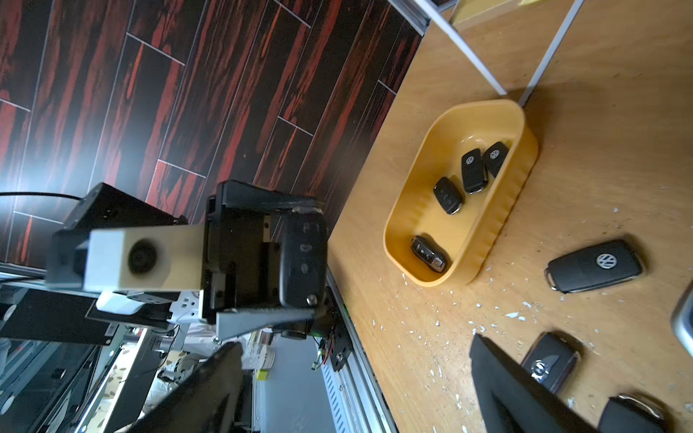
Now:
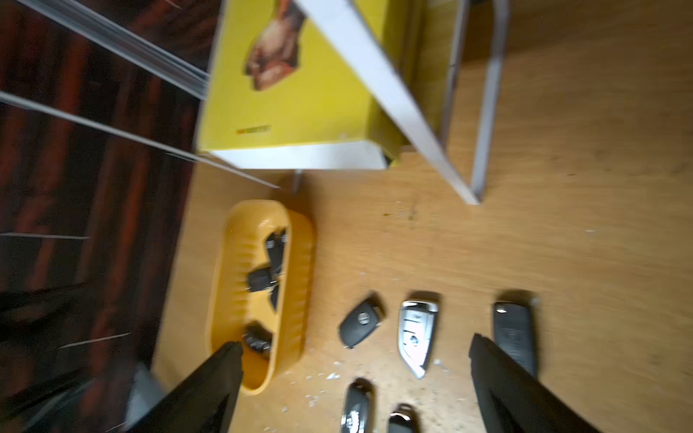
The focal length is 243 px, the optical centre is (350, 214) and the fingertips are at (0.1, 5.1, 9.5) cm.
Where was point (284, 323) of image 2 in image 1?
[475, 237]
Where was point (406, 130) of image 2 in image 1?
out of view
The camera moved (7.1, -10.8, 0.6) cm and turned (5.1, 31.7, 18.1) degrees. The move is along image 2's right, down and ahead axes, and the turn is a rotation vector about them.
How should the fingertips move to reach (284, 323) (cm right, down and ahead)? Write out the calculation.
In image 1: (475, 237)
Lens distortion: small
Without the rotation = (475, 237) rotated by (-5.1, -31.7, -18.1) degrees = (337, 240)
Shift in y = 240 - 323 = -83 px
Pixels from centre = 240 - 214 = 26 px
Depth = (focal length * move down - pixels from centre * move ahead) / shift = (243 * (-10.8) - 26 * 0.6) / (-83) = (-2624.4 - 15.6) / (-83) = -2640 / (-83) = 31.8 cm
Right of the camera ~ -8.7 cm
Down from the camera ~ 13.4 cm
Offset = (right, down, depth) - fingertips = (-8.7, 13.4, 31.8) - (0.1, 5.1, 9.5) = (-8.8, 8.3, 22.3) cm
Between the fingers? no
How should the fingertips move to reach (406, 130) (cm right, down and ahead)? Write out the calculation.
In image 1: out of view, so can't triangulate
Estimated depth ~ 10.8 cm
Right of the camera ~ 2.5 cm
Down from the camera ~ -3.5 cm
Offset = (right, down, depth) - fingertips = (2.5, -3.5, 10.8) - (0.1, 5.1, 9.5) = (2.4, -8.6, 1.3) cm
Between the fingers? no
